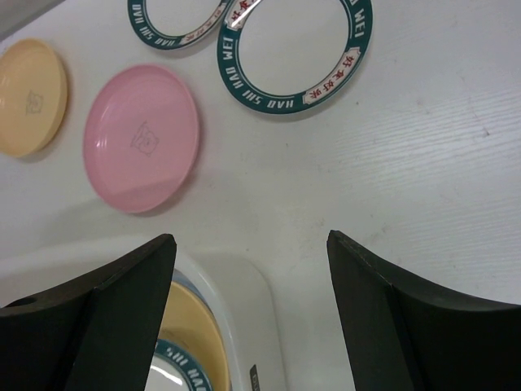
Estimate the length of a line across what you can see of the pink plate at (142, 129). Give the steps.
Real size ≈ 19.6 cm
Opposite edges: (141, 65), (141, 211)
Size in the image = 211 − 65 = 146 px
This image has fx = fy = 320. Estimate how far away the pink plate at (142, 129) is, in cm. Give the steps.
Depth = focal length × real size / size in the image = 320 × 19.6 / 146 = 43.0 cm
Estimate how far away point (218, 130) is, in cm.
40.3
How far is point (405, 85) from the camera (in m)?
0.322
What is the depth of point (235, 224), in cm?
38.8
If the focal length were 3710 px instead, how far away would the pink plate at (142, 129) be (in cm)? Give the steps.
Depth = focal length × real size / size in the image = 3710 × 19.6 / 146 = 498.1 cm
